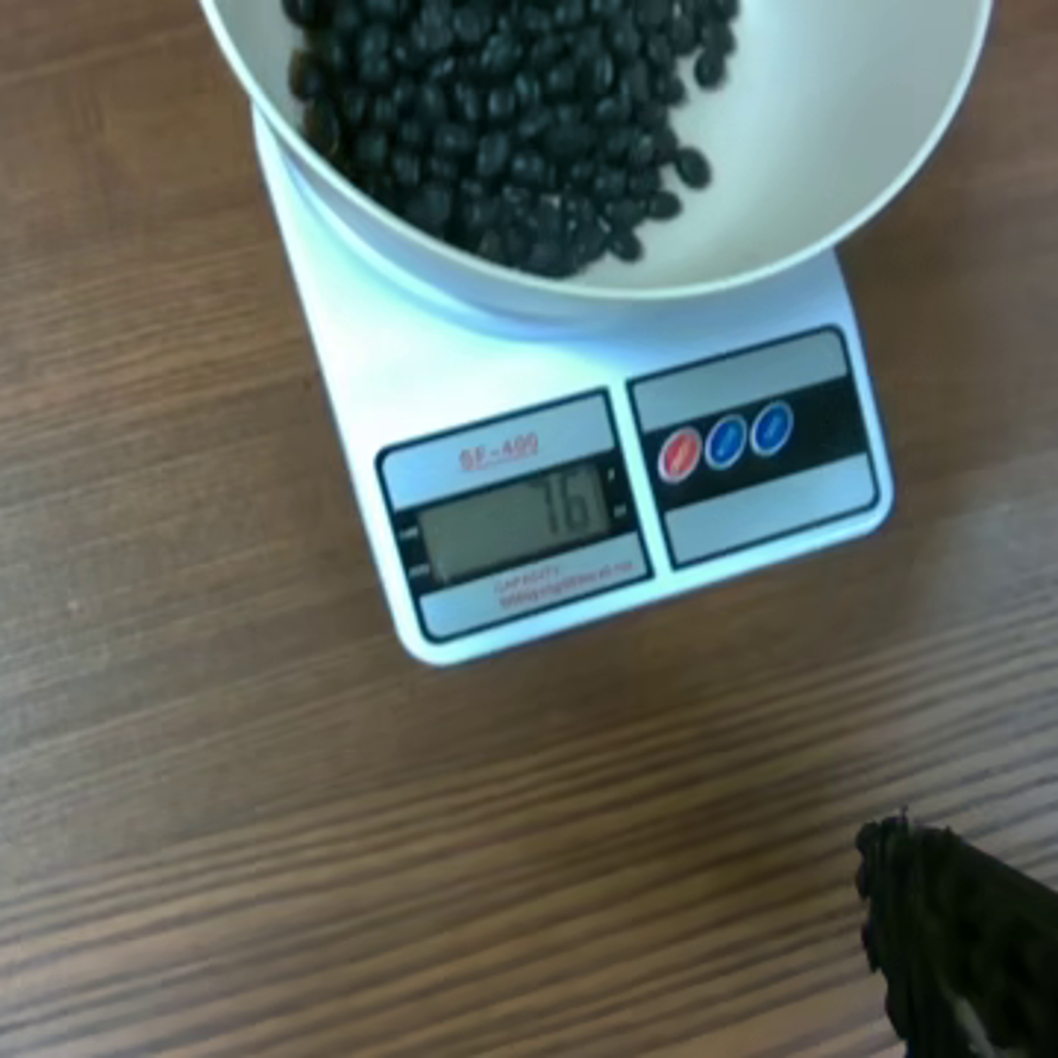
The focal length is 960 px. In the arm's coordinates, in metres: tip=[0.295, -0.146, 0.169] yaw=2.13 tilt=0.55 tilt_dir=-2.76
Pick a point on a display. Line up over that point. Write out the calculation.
Display: pixel (512, 524)
Going straight down, the gripper lands at: (375, 701)
Gap right in the picture ~ 0.036 m
Gap up in the picture ~ 0.050 m
Picture right, in the arm's axes = (cos(yaw), sin(yaw)) = (cos(2.13), sin(2.13)) = (-0.531, 0.848)
Picture up, in the arm's axes = (-sin(yaw), cos(yaw)) = (-0.848, -0.531)
Move = gap right * picture right + gap up * picture up = 0.036 * (-0.531, 0.848) + 0.050 * (-0.848, -0.531) = (-0.062, 0.004) m
Target = tip + move = (0.295, -0.146) + (-0.062, 0.004) = (0.233, -0.142) m
Length of the move = sqrt((-0.062)**2 + 0.004**2) = 0.062 m
Lined up to begin with (within 0.02 m)? 0.062 >= 0.02, so no
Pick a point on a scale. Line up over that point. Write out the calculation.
Scale: pixel (603, 465)
Going straight down, the gripper lands at: (375, 701)
Gap right in the picture ~ 0.062 m
Gap up in the picture ~ 0.066 m
Picture right, in the arm's axes = (cos(yaw), sin(yaw)) = (cos(2.13), sin(2.13)) = (-0.531, 0.848)
Picture up, in the arm's axes = (-sin(yaw), cos(yaw)) = (-0.848, -0.531)
Move = gap right * picture right + gap up * picture up = 0.062 * (-0.531, 0.848) + 0.066 * (-0.848, -0.531) = (-0.089, 0.018) m
Target = tip + move = (0.295, -0.146) + (-0.089, 0.018) = (0.206, -0.128) m
Length of the move = sqrt((-0.089)**2 + 0.018**2) = 0.091 m
Lined up to begin with (within 0.02 m)? 0.091 >= 0.02, so no
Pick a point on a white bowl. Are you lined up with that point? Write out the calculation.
White bowl: pixel (833, 113)
Going straight down, the gripper lands at: (375, 701)
Gap right in the picture ~ 0.106 m
Gap up in the picture ~ 0.146 m
Picture right, in the arm's axes = (cos(yaw), sin(yaw)) = (cos(2.13), sin(2.13)) = (-0.531, 0.848)
Picture up, in the arm's axes = (-sin(yaw), cos(yaw)) = (-0.848, -0.531)
Move = gap right * picture right + gap up * picture up = 0.106 * (-0.531, 0.848) + 0.146 * (-0.848, -0.531) = (-0.180, 0.012) m
Target = tip + move = (0.295, -0.146) + (-0.180, 0.012) = (0.115, -0.134) m
Length of the move = sqrt((-0.180)**2 + 0.012**2) = 0.180 m
Lined up (within 0.02 m)? 0.180 >= 0.02, so no
